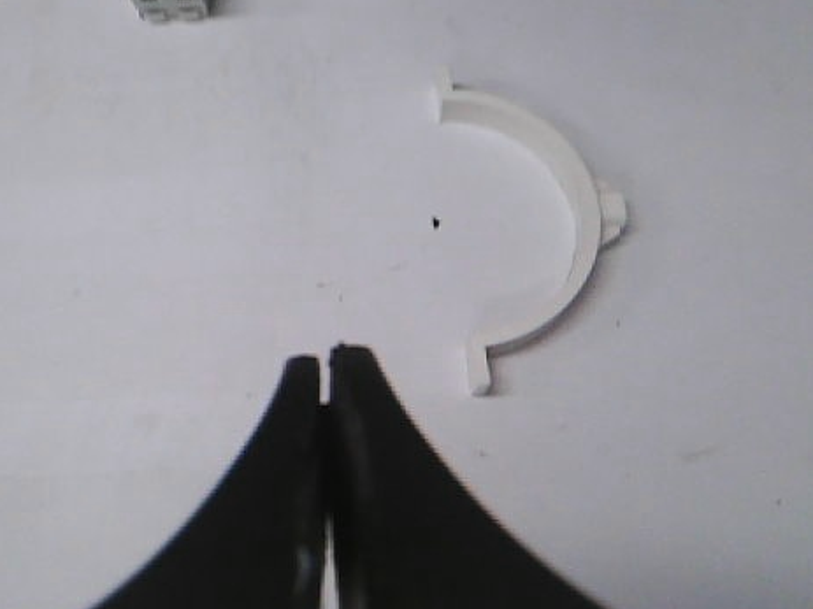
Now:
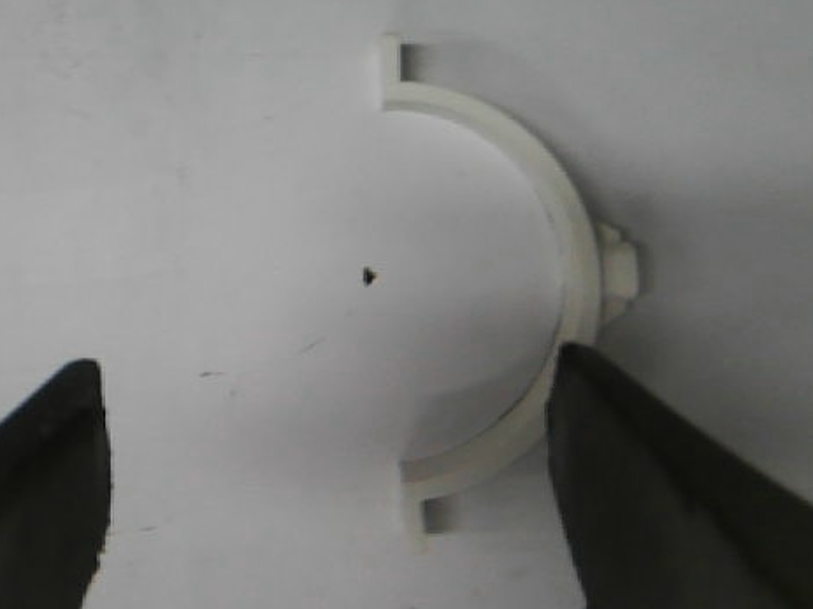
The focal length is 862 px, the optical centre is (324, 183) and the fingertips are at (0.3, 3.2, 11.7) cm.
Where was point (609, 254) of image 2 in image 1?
[603, 195]
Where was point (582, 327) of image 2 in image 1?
[588, 246]
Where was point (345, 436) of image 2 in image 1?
[423, 328]
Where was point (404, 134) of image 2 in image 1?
[456, 135]
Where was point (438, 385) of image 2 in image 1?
[489, 292]
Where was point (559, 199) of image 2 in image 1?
[566, 165]
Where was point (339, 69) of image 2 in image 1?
[409, 98]
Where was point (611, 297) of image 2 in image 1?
[608, 223]
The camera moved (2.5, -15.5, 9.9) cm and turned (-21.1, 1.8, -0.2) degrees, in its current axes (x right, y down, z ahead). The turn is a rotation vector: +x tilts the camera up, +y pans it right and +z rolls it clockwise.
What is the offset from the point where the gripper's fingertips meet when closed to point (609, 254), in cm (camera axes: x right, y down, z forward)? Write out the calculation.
Same point in image 1: (603, 195)
Lens distortion: small
Corrected for the turn = (603, 195) rotated by (21.1, -1.8, 0.2) degrees = (591, -133)
Parallax in y = -133 − 254 = -387 px
Pixels from centre = -133 − 183 = -316 px
Depth = (focal length × move down − pixels from centre × move ahead) ÷ parallax = (862 × (-15.5) − (-316) × 9.9) ÷ (-387) = (-13361 − (-3128.4)) ÷ (-387) = -10232.6 ÷ (-387) = 26.4 cm
Right of the camera = (x − centre x) × depth ÷ focal length = (609 − 324) × 26.4 ÷ 862 = 8.7 cm
Down from the camera = (y − centre y) × depth ÷ focal length = (254 − 183) × 26.4 ÷ 862 = 2.2 cm
Offset = (right, down, depth) − fingertips = (8.7, 2.2, 26.4) − (0.3, 3.2, 11.7) = (8.4, -1.0, 14.7) cm
Between the fingers? no
